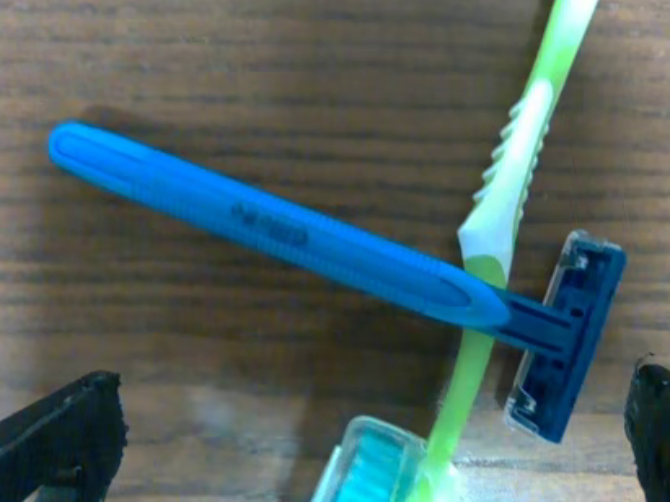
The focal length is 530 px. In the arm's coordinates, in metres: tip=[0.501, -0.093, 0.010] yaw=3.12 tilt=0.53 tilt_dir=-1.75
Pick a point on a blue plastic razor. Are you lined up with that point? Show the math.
Blue plastic razor: pixel (555, 330)
Where the gripper would land: (355, 374)
Offset right in the picture ≈ 0.038 m
Offset up in the picture ≈ 0.012 m
Picture right, in the arm's axes = (cos(yaw), sin(yaw)) = (cos(3.12), sin(3.12)) = (-1.000, 0.022)
Picture up, in the arm's axes = (-sin(yaw), cos(yaw)) = (-0.022, -1.000)
Move = offset right × picture right + offset up × picture up = 0.038 × (-1.000, 0.022) + 0.012 × (-0.022, -1.000) = (-0.038, -0.011) m
Goal = tip + move = (0.501, -0.093) + (-0.038, -0.011) = (0.463, -0.104) m
Distance to move = √((-0.038)² + (-0.011)²) = 0.040 m
Lined up (within 0.02 m)? 0.040 ≥ 0.02, so no
